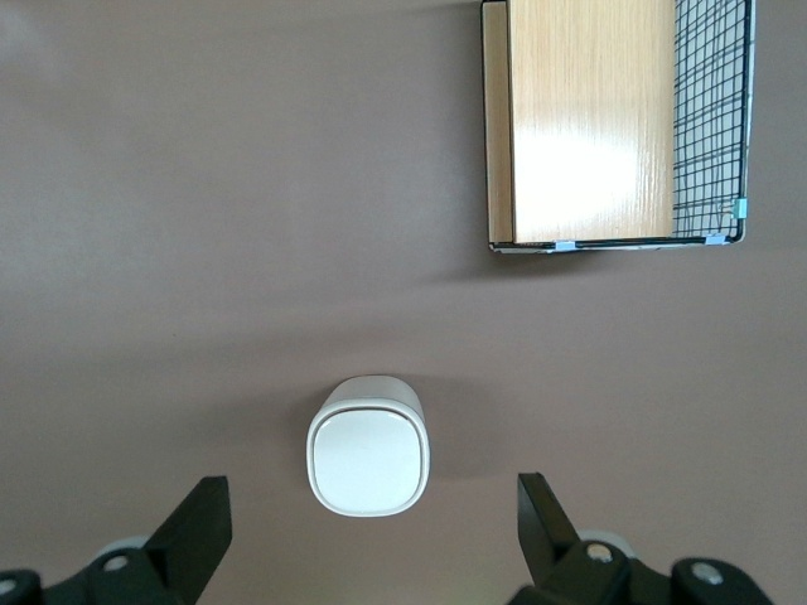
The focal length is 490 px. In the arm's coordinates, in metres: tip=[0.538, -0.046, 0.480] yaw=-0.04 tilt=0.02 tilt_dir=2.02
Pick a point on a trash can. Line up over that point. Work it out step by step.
Trash can: pixel (368, 444)
Going straight down, the gripper lands at: (407, 302)
Offset right in the image ≈ -0.042 m
Offset up in the image ≈ -0.139 m
Image right, in the arm's axes = (cos(yaw), sin(yaw)) = (cos(-0.04), sin(-0.04)) = (0.999, -0.040)
Image up, in the arm's axes = (-sin(yaw), cos(yaw)) = (0.040, 0.999)
Move = offset right × image right + offset up × image up = -0.042 × (0.999, -0.040) + (-0.139) × (0.040, 0.999) = (-0.048, -0.137) m
Target = tip + move = (0.538, -0.046) + (-0.048, -0.137) = (0.490, -0.183) m
Length of the move = √((-0.048)² + (-0.137)²) = 0.145 m
Lined up before moving (within 0.02 m)? 0.145 ≥ 0.02, so no
